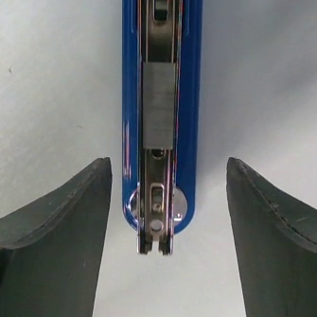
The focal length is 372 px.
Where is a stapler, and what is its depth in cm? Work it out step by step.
Pixel: (191, 36)
Endpoints: (122, 74), (199, 74)
Apparent size = 199 - 122 = 77 px
True size ~ 3.4 cm
Distance from the camera = focal length * true size / apparent size = 372 * 3.4 / 77 = 16.4 cm
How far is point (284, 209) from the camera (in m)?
0.091
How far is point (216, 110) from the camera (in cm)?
17.5
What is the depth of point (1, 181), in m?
0.191
